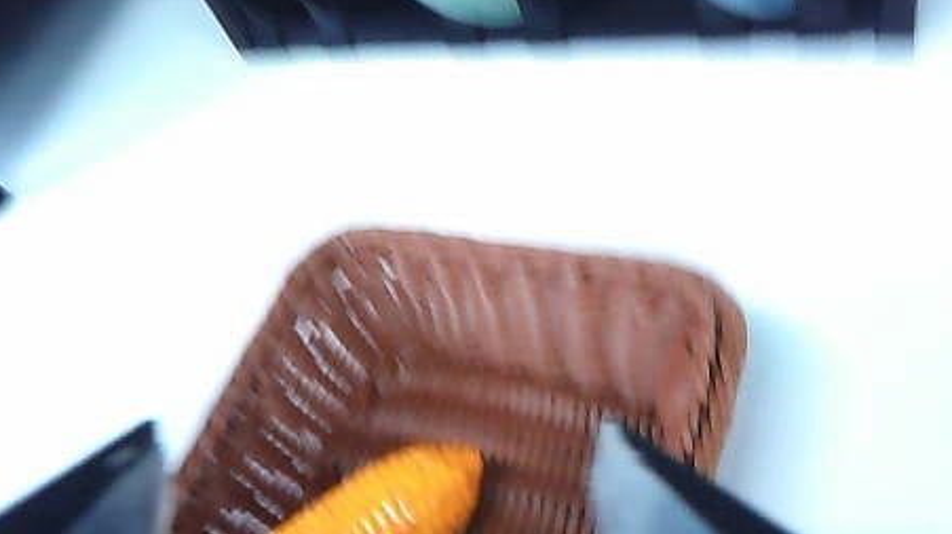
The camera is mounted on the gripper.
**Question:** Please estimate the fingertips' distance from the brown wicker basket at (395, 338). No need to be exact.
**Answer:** approx. 31 cm

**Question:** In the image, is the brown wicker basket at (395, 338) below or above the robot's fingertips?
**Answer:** above

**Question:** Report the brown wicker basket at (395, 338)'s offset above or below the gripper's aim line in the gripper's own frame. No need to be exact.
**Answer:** down: 12 cm

